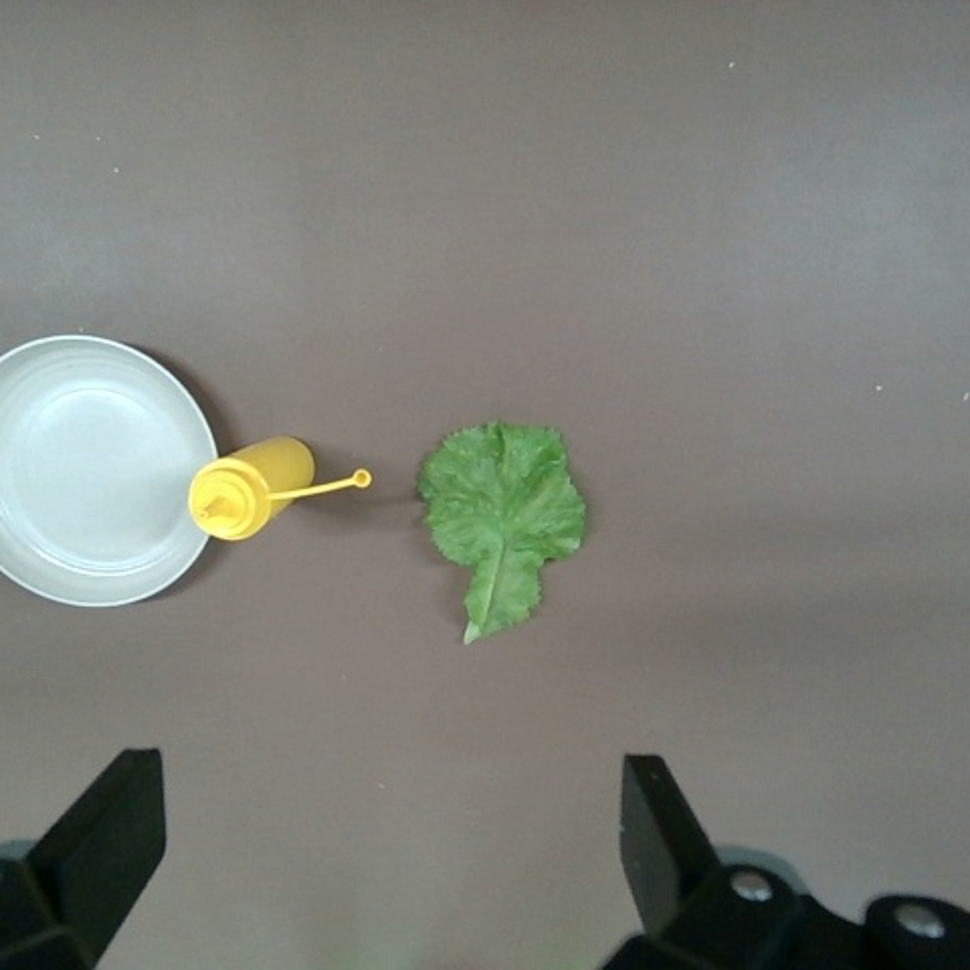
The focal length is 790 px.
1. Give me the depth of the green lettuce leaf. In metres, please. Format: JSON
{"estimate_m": 0.572}
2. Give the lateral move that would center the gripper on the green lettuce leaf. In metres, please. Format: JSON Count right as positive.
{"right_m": 0.056}
